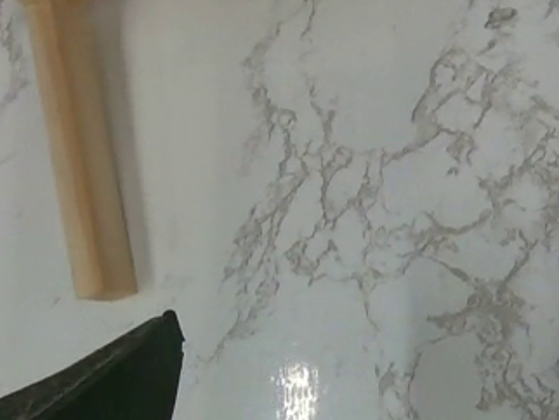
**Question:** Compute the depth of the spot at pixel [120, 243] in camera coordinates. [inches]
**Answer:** 11.2 in, roughly.

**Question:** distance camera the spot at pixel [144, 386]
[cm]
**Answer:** I'd estimate 13.0 cm.

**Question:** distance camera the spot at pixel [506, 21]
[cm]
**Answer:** 25.6 cm.

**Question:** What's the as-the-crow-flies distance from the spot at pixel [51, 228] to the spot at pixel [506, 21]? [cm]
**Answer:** They're about 20.7 cm apart.

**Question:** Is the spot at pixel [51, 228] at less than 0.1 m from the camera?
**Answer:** no

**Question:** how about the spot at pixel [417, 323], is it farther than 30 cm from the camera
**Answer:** no

